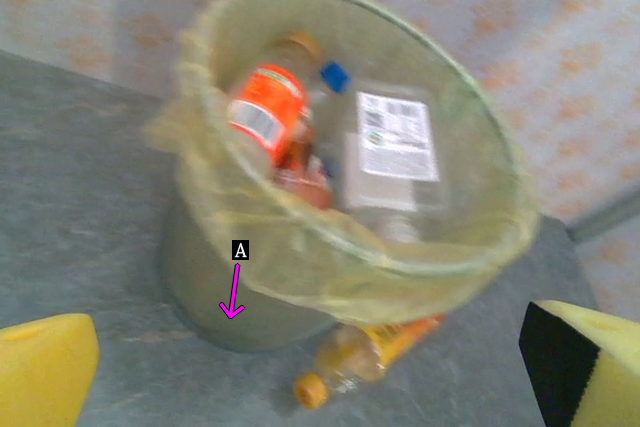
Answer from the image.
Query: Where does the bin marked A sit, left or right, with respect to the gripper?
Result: left
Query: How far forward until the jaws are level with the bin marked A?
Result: Close to 8.1 inches.
